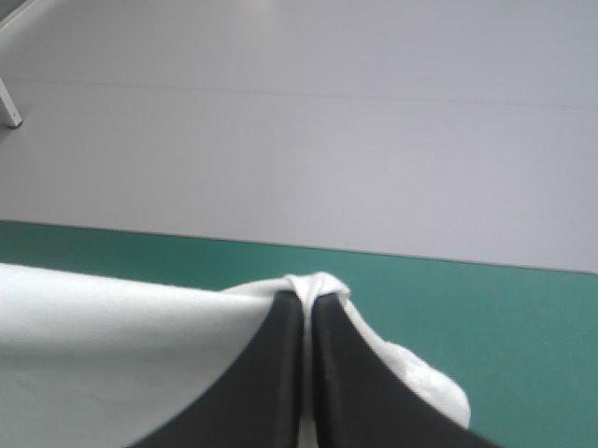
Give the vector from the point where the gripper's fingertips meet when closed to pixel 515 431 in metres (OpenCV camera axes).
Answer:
(0.228, 0.211, 0.370)

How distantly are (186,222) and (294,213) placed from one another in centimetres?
16.7

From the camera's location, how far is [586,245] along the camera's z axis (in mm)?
691

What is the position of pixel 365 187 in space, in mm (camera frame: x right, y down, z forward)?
(113, -26, 773)

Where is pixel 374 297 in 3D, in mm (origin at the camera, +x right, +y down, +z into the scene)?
(100, 126, 611)

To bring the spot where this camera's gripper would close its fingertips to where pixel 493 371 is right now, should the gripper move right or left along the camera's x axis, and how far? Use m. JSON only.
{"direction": "right", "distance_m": 0.226}

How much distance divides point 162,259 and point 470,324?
0.42 meters

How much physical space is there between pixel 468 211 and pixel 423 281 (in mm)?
170

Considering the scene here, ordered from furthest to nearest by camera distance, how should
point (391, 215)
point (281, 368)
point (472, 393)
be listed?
point (391, 215)
point (472, 393)
point (281, 368)

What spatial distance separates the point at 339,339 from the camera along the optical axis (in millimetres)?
92

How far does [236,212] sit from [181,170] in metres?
0.15

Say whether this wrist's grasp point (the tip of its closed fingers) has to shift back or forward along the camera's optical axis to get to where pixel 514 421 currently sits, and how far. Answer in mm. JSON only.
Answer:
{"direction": "forward", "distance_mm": 377}

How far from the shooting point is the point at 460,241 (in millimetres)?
686

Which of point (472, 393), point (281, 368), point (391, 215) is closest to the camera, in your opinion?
point (281, 368)

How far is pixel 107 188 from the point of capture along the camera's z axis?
2.526 ft

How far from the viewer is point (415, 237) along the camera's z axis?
2.263 ft

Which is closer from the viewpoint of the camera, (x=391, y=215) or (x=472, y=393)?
(x=472, y=393)

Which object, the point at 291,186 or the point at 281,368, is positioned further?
the point at 291,186

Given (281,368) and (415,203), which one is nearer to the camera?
(281,368)

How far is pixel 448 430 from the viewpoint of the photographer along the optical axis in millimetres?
63

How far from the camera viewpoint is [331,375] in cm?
8.0

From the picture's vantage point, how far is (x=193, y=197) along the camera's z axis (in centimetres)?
75.0

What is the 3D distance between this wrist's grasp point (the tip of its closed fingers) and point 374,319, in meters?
0.49

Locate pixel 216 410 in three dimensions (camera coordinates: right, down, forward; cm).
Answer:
(-1.2, 3.1, 6.9)

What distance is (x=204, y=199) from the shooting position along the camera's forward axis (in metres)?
0.75

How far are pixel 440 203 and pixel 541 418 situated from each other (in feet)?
1.11

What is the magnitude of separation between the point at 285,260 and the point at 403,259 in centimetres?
16.8
